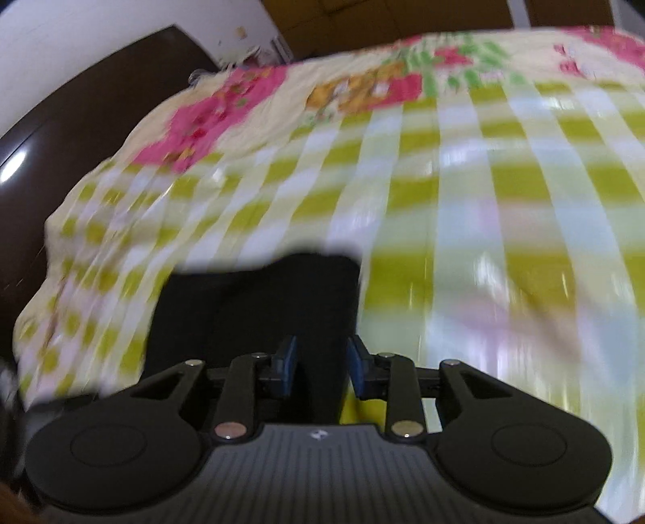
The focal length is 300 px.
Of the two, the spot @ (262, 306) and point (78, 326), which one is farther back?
point (78, 326)
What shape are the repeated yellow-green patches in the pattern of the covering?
The yellow-green patches are roughly square or rectangular.
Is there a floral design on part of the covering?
Yes, there is.
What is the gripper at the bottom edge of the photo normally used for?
It is normally used for grasping and holding objects.
